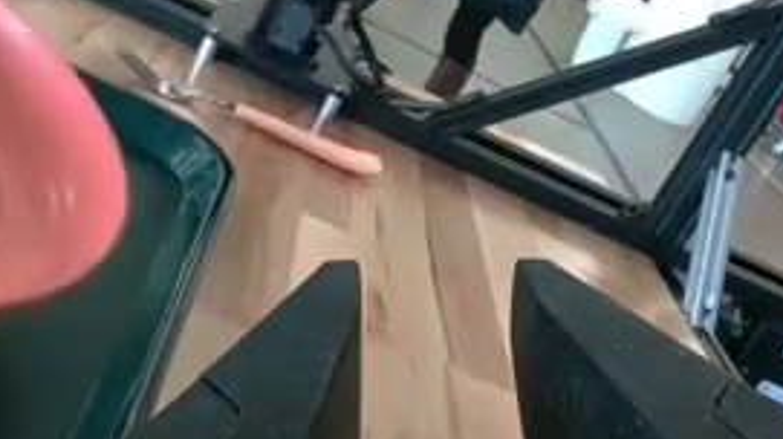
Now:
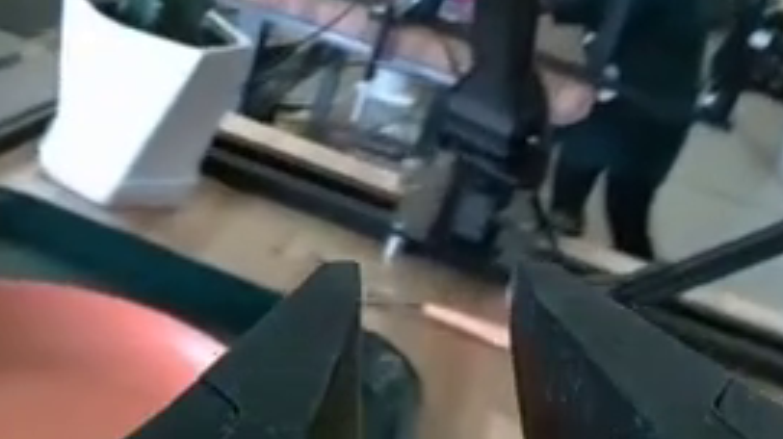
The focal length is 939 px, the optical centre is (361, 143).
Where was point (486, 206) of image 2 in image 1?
[307, 18]
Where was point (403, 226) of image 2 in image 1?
[217, 30]
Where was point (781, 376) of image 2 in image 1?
[576, 213]
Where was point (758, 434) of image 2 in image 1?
on the gripper
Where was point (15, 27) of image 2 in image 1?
out of view
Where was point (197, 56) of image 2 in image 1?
out of view
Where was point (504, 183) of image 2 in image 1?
out of view
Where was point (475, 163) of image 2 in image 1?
out of view
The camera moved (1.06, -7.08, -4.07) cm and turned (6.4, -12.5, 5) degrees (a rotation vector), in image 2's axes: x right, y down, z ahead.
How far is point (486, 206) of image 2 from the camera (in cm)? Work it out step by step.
Same point in image 1: (307, 18)
Lens distortion: small
Corrected for the turn = (307, 18) rotated by (-6.4, 12.5, -5) degrees = (507, 119)
Shift in y = 119 - 206 = -87 px
Pixels from centre = 119 - 143 = -24 px
Depth = (focal length · move down - pixels from centre · move ahead) / shift = (939 · (-7.08) - (-24) · (-4.07)) / (-87) = (-6648.12 - 97.68) / (-87) = -6745.8 / (-87) = 77.5 cm
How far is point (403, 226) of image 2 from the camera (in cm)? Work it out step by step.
Same point in image 1: (217, 30)
Lens distortion: small
Corrected for the turn = (217, 30) rotated by (-6.4, 12.5, -5) degrees = (419, 140)
Shift in y = 140 - 226 = -86 px
Pixels from centre = 140 - 143 = -3 px
Depth = (focal length · move down - pixels from centre · move ahead) / shift = (939 · (-7.08) - (-3) · (-4.07)) / (-86) = (-6648.12 - 12.21) / (-86) = -6660.33 / (-86) = 77.4 cm
